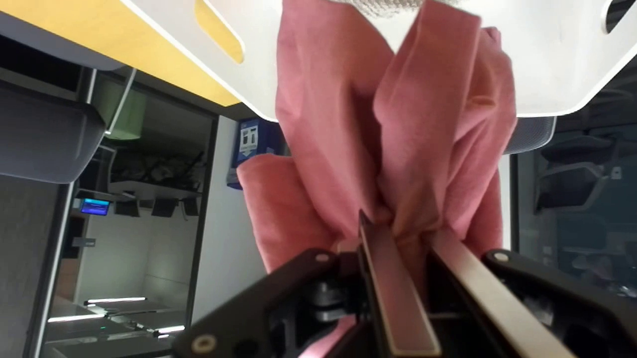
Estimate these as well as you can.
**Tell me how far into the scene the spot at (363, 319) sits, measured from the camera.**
10.4 cm

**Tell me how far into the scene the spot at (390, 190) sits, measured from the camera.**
13.2 cm

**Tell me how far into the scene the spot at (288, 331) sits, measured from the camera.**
10.6 cm

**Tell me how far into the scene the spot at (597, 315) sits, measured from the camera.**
9.8 cm

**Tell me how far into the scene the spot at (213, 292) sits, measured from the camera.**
350.5 cm

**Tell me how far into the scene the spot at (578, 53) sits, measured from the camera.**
39.2 cm

